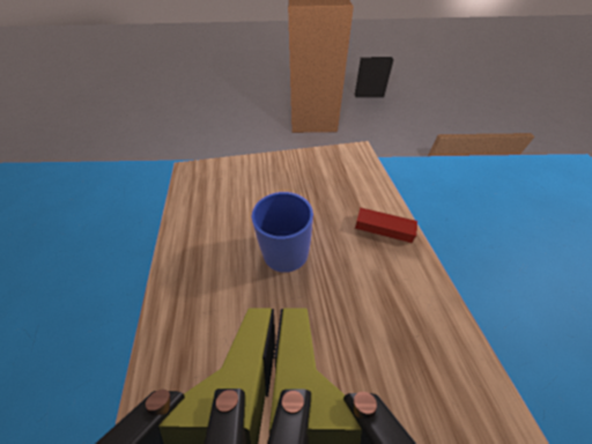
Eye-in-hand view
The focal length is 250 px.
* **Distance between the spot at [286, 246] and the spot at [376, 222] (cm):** 13.0 cm
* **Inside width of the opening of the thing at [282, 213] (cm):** 5.5 cm
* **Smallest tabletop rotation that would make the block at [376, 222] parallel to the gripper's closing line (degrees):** 19 deg
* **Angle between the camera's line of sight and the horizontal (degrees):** 51 deg
